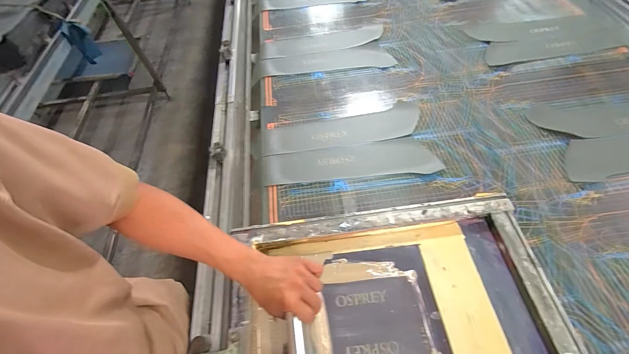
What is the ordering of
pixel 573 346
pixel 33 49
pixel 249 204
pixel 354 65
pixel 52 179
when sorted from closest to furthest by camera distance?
pixel 52 179
pixel 573 346
pixel 249 204
pixel 354 65
pixel 33 49

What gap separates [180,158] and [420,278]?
1656 millimetres

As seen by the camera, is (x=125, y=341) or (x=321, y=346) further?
(x=321, y=346)

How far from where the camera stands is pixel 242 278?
15.85 inches

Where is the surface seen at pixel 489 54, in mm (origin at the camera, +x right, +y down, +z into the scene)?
(529, -370, 833)

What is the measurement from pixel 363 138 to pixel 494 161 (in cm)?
30.7

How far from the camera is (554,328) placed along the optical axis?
1.441 feet

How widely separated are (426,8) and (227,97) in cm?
80.2

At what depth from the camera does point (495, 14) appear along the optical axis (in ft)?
3.191

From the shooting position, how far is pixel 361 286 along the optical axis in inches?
20.39

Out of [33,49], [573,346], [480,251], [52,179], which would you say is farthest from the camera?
[33,49]

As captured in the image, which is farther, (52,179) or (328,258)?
(328,258)

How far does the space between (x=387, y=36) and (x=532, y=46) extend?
0.439 meters

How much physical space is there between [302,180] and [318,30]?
2.094ft

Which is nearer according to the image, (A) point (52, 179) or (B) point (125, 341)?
(A) point (52, 179)

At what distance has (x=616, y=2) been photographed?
91.2 cm

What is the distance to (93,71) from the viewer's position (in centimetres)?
198.0

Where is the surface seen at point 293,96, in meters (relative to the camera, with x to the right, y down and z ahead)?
(-0.061, -0.237, 0.810)

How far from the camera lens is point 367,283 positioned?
0.520m

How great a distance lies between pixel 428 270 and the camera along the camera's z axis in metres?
0.525

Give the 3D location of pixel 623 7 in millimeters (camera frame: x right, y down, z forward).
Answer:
(1000, -548, 890)

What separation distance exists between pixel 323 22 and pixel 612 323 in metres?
1.101

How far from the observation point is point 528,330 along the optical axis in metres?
0.465
